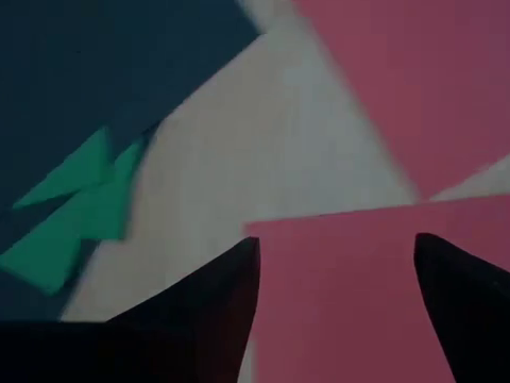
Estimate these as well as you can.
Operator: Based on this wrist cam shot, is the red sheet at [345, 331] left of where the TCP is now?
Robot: No.
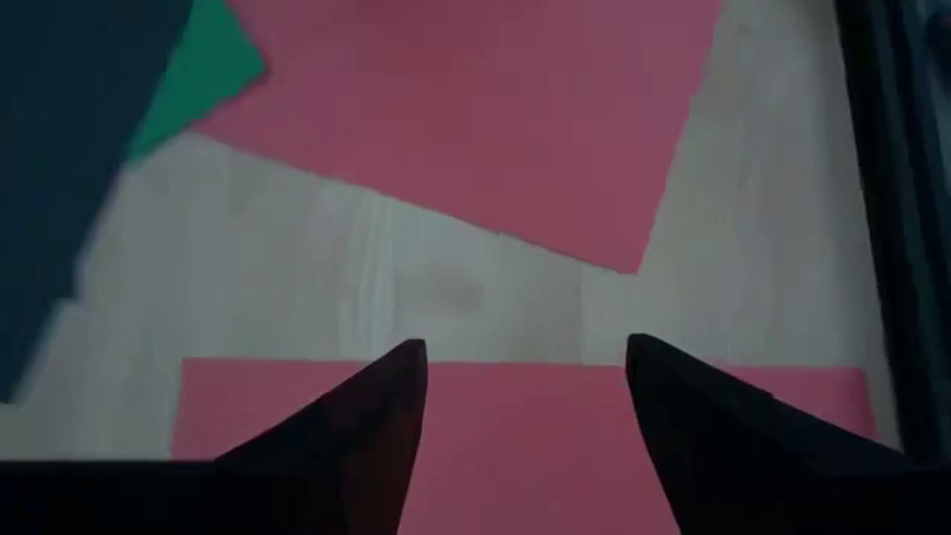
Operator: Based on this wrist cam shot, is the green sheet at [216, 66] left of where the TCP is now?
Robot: Yes.
